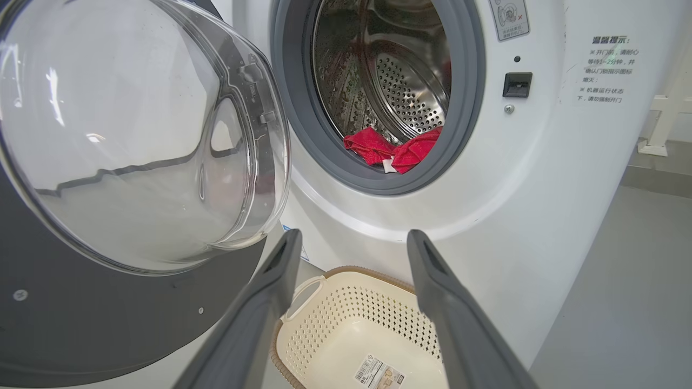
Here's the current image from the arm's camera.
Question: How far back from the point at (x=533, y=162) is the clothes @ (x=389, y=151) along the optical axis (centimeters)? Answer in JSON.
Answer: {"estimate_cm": 21.3}

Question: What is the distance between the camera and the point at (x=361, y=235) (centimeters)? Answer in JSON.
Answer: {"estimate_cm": 50.4}

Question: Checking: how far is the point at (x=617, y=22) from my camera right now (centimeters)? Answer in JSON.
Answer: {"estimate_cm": 16.8}

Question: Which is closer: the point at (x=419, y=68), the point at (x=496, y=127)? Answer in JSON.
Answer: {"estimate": "point at (x=496, y=127)"}

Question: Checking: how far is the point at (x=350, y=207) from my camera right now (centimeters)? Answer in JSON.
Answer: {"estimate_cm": 50.9}

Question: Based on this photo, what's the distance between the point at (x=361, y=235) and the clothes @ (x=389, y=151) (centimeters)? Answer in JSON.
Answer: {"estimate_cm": 16.5}

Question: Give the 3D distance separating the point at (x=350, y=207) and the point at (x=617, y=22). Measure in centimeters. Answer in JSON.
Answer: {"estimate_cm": 40.4}

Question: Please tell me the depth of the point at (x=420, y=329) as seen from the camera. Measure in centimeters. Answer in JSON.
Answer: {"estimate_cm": 50.8}

